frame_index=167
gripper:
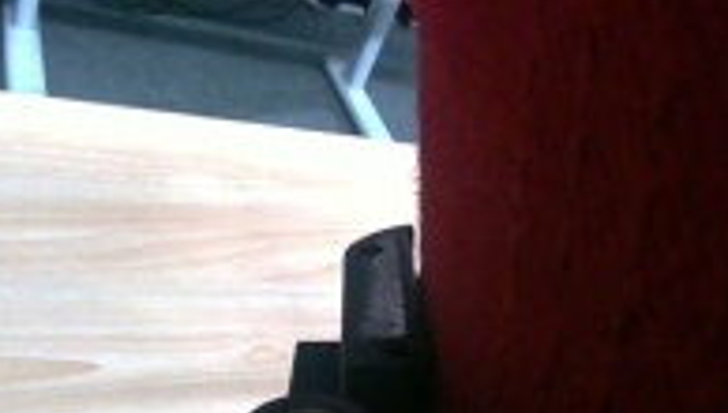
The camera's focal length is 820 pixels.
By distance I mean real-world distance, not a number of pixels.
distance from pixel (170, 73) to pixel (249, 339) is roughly 144.4cm
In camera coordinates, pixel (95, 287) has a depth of 35.0cm.
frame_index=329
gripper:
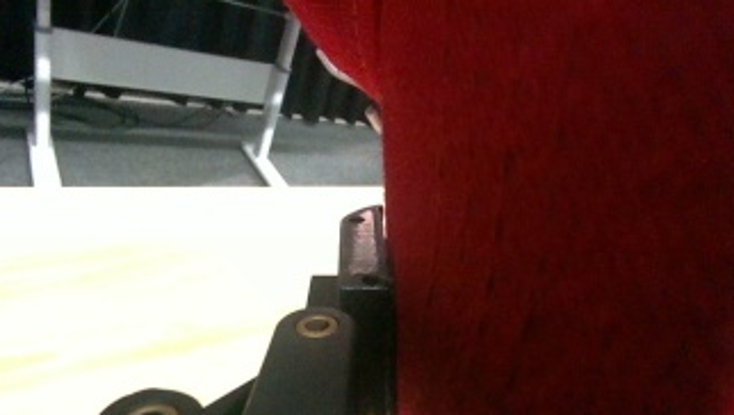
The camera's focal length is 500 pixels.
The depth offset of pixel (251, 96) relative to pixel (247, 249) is 134.4cm.
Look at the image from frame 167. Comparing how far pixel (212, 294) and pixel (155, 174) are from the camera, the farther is pixel (155, 174).
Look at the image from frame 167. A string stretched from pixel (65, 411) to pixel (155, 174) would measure 16.5cm.
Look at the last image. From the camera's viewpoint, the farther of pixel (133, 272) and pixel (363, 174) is pixel (363, 174).
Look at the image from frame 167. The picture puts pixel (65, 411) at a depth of 29.3cm.
